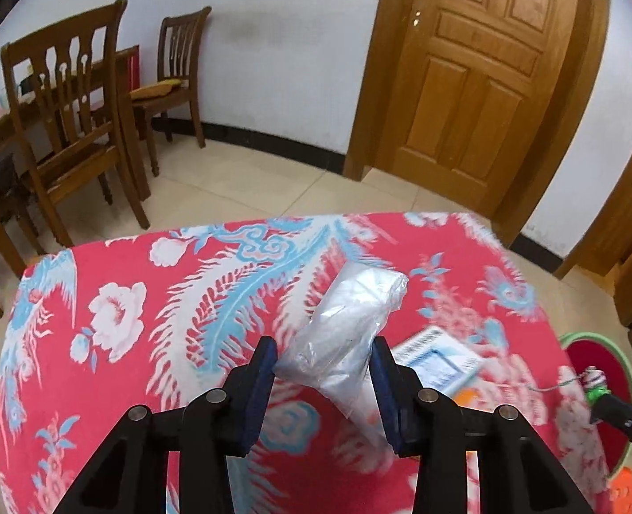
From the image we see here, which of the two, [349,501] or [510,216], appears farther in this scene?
[510,216]

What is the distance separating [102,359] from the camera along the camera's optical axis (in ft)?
0.485

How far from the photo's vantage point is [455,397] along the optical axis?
6.38 inches

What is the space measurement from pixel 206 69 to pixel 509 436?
185.8 cm

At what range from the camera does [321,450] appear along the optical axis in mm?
135

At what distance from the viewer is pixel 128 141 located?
90.9 cm

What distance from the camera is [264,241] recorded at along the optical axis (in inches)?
9.84

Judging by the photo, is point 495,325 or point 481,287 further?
point 481,287

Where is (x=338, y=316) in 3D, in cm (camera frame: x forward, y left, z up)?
(12.1, -1.0, -2.7)

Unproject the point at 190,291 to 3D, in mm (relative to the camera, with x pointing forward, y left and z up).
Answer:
(202, 101, -26)

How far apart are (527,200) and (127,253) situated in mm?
1458

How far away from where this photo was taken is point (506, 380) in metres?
0.173

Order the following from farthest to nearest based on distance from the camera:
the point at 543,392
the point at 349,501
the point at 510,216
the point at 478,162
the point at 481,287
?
the point at 478,162 → the point at 510,216 → the point at 481,287 → the point at 543,392 → the point at 349,501

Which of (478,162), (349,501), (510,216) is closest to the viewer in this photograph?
(349,501)

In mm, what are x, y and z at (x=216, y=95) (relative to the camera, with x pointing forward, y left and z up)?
(1392, 616, 995)

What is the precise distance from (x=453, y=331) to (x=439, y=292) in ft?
0.137

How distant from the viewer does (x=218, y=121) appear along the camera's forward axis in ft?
4.982

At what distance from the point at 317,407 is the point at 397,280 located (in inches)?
3.73

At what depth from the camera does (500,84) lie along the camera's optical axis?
90.4cm

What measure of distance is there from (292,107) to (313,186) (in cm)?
45.9

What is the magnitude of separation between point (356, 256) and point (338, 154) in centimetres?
124.8

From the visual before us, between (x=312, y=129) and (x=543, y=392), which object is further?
(x=312, y=129)

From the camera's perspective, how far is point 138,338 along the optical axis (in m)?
0.166
